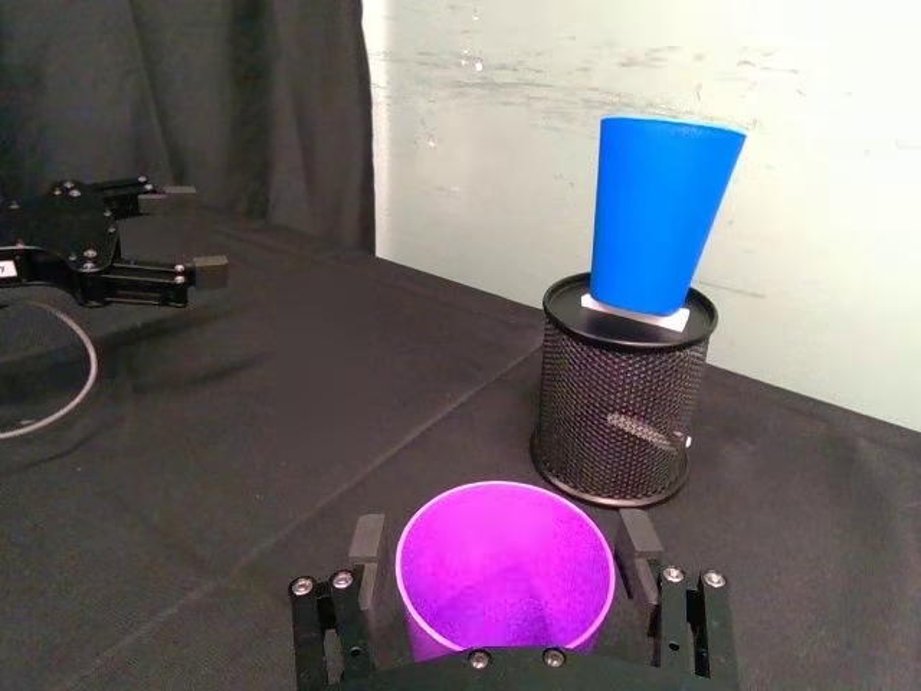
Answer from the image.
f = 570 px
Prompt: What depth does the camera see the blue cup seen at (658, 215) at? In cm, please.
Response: 24.0 centimeters

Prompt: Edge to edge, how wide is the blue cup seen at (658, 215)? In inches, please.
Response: 2.0 inches

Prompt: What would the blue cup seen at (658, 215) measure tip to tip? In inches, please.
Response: 3.4 inches

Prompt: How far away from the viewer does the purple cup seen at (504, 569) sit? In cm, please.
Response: 17.3 centimeters

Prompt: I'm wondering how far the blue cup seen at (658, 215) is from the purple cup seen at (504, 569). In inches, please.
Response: 6.2 inches

